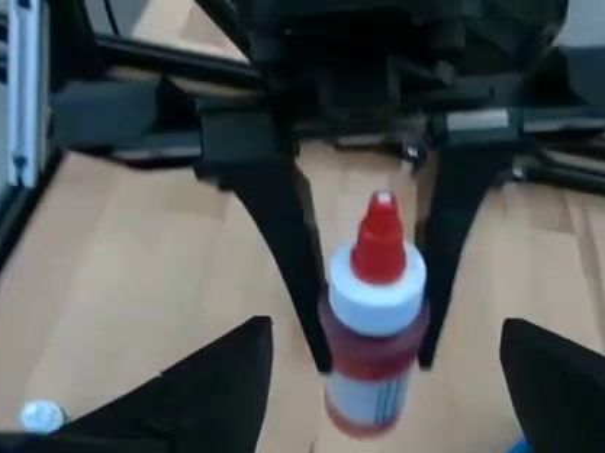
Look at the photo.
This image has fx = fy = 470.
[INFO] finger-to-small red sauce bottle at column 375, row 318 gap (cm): 1.8
